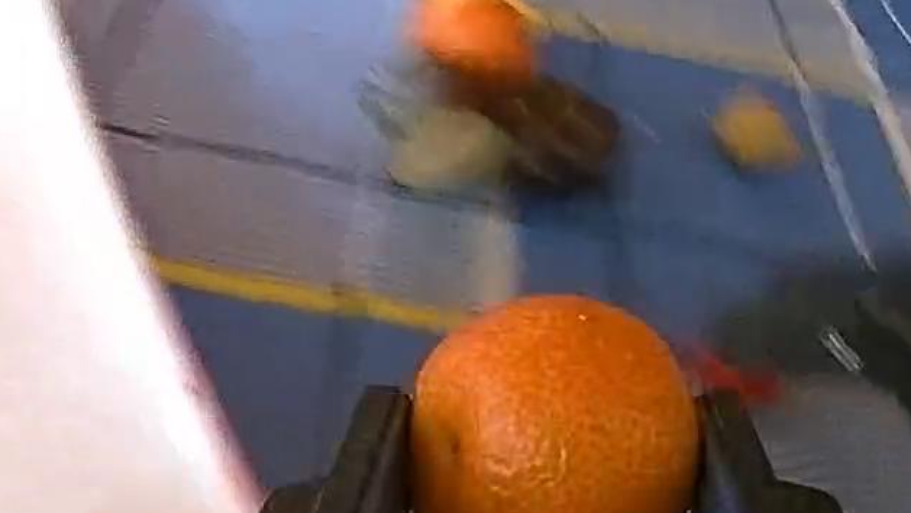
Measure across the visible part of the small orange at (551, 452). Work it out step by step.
Actual size ~ 3.5 cm
Endpoints: (410, 452), (698, 452)
Apparent size = 698 - 410 = 288 px
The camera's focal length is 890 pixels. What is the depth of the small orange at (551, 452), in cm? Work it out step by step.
Distance from the camera = focal length * actual size / apparent size = 890 * 3.5 / 288 = 10.8 cm
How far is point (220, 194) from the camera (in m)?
0.25
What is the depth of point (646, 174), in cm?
30.7
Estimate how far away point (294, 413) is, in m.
0.21
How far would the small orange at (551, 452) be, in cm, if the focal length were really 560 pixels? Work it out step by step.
Distance from the camera = focal length * actual size / apparent size = 560 * 3.5 / 288 = 6.8 cm
